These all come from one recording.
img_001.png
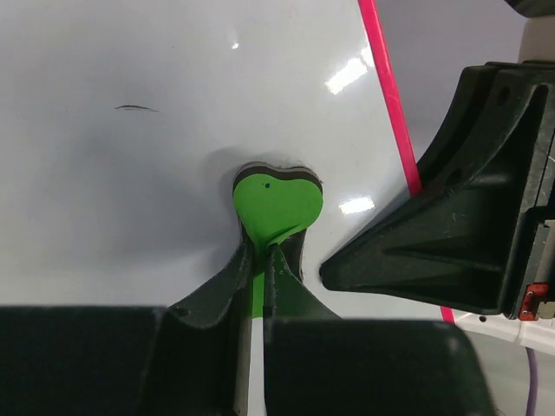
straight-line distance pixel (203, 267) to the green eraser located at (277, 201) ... 62 mm
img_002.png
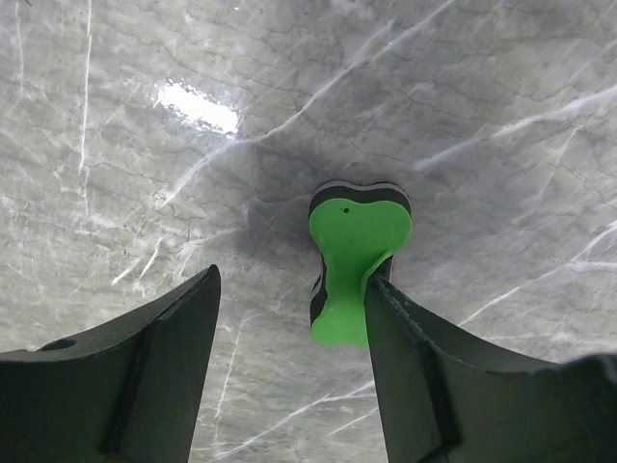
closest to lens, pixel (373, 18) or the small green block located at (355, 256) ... pixel (373, 18)
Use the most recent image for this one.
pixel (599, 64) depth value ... 120 mm
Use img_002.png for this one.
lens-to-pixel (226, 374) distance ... 215 mm
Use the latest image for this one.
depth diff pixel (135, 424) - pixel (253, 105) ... -58 mm
